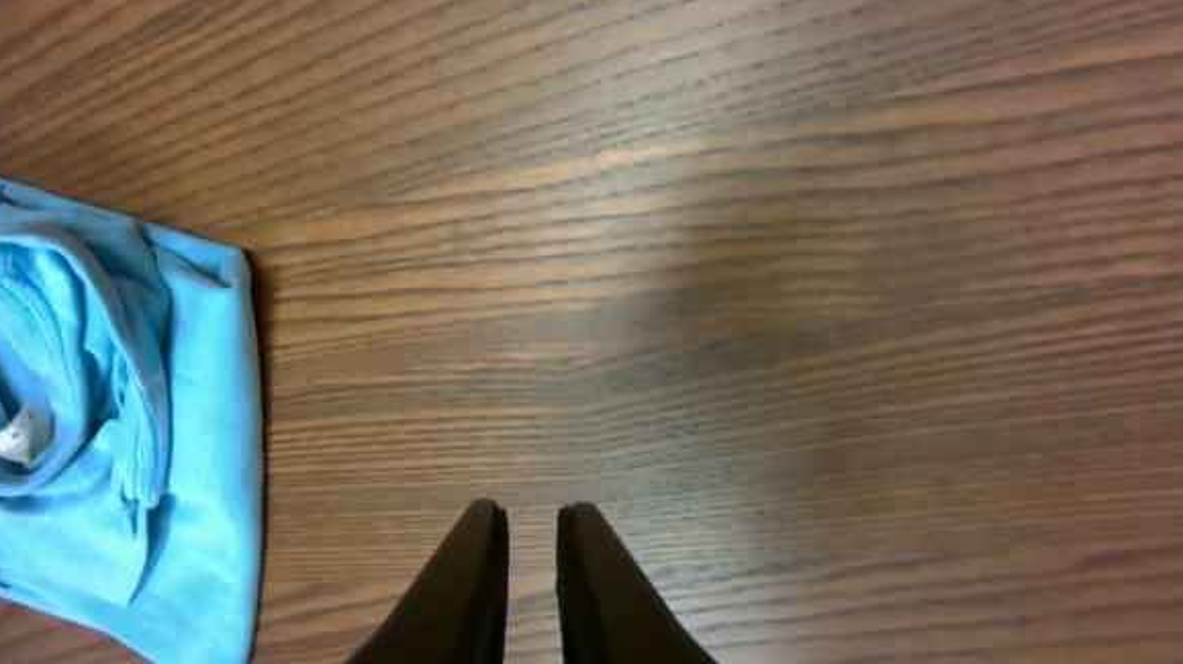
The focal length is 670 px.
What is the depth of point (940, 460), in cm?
22.9
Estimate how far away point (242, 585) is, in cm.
30.6
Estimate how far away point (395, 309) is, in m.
0.267
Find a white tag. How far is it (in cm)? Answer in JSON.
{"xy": [15, 442], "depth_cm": 29.3}
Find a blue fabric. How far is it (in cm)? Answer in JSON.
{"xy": [66, 309], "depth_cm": 26.5}
